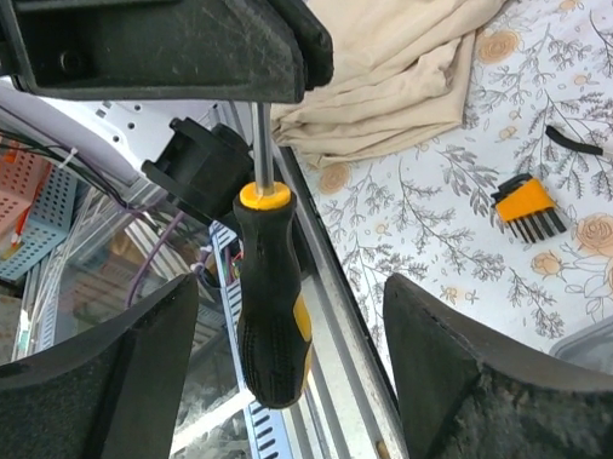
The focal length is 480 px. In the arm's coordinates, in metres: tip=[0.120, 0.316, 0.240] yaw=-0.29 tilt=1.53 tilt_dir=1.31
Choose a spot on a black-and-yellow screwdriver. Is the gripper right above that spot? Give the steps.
Black-and-yellow screwdriver: at (275, 323)
Where the gripper would land: (514, 432)
Gap right in the image ≈ -0.005 m
Gap up in the image ≈ -0.012 m (measured in the arm's xy plane; from this camera angle, the point appears above the landing spot)
Image right, in the arm's axes = (cos(yaw), sin(yaw)) = (cos(-0.29), sin(-0.29)) = (0.958, -0.286)
Image up, in the arm's axes = (-sin(yaw), cos(yaw)) = (0.286, 0.958)
Move = gap right × image right + gap up × image up = -0.005 × (0.958, -0.286) + (-0.012) × (0.286, 0.958) = (-0.008, -0.010) m
New position = tip + move = (0.120, 0.316) + (-0.008, -0.010) = (0.112, 0.306) m
Distance to move = √((-0.008)² + (-0.010)²) = 0.013 m
Lined up (within 0.02 m)? 0.013 < 0.02, so yes
